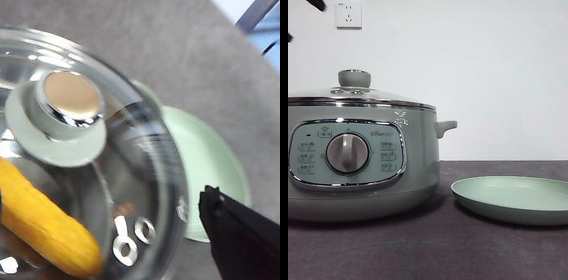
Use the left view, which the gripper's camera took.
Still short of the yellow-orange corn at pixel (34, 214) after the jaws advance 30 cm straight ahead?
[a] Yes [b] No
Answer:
[b] No
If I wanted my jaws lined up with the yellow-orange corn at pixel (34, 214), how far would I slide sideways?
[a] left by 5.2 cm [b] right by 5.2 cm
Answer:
[a] left by 5.2 cm
